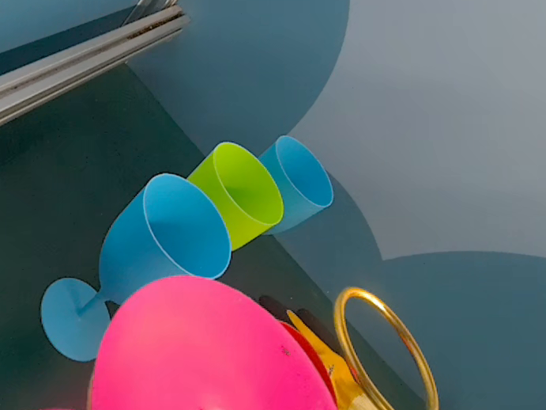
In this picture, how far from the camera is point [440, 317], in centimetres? Roughly 86.6 cm
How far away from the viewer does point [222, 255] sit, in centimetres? Roughly 42.2 cm
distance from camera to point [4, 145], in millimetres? Roughly 497 mm
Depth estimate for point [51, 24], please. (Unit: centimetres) Roughly 52.7 cm
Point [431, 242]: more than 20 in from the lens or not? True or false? True
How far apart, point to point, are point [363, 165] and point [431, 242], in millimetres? Roughly 131 mm
